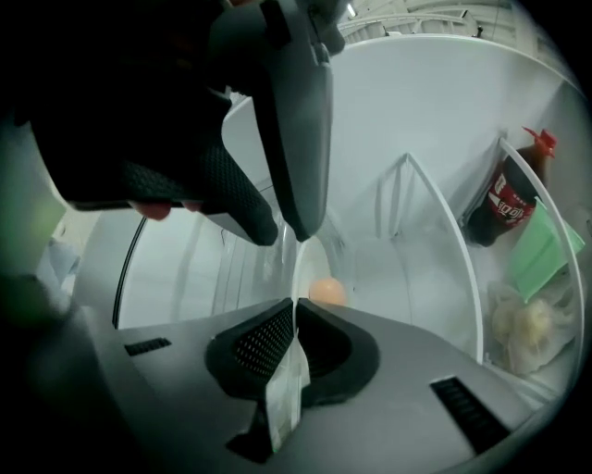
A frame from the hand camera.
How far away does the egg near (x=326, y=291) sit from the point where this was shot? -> Looks like 141 millimeters.
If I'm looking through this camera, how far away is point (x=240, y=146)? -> 157 millimeters from the camera.
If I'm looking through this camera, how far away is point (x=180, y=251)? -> I'd say 165 millimeters.
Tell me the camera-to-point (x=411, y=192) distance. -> The depth is 209 millimeters.
